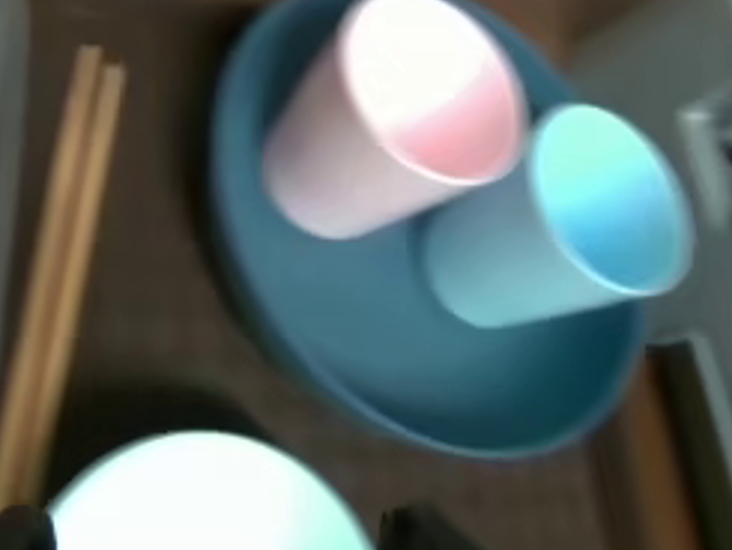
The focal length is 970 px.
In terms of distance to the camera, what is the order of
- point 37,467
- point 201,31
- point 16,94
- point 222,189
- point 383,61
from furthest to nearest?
point 201,31
point 383,61
point 222,189
point 37,467
point 16,94

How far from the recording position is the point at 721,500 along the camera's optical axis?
45.9 centimetres

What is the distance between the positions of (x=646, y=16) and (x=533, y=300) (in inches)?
7.77

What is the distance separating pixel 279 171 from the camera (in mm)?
380

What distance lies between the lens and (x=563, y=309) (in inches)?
15.41

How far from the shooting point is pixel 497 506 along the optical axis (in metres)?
0.414

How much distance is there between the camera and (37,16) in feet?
1.190

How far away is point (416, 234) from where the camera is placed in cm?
43.2

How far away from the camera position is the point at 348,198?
36.1 centimetres

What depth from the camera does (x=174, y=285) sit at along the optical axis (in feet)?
1.184

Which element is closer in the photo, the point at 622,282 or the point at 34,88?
the point at 34,88

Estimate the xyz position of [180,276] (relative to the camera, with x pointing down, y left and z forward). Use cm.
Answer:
(0.0, 7.1, 36.4)

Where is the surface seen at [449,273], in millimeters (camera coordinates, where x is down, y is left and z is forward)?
(-1, -32, 406)

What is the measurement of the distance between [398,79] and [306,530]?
168mm

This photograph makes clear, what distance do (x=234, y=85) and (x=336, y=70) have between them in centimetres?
5.1

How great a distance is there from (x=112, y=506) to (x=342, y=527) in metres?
0.073

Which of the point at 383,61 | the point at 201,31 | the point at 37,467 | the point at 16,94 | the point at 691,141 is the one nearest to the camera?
the point at 16,94

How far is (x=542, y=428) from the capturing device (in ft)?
1.260

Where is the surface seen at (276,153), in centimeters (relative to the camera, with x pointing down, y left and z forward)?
(-4.8, 3.6, 38.0)

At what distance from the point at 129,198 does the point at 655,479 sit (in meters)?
0.274

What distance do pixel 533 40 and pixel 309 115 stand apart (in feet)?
0.737

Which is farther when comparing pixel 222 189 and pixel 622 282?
pixel 622 282

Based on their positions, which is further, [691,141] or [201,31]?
[691,141]
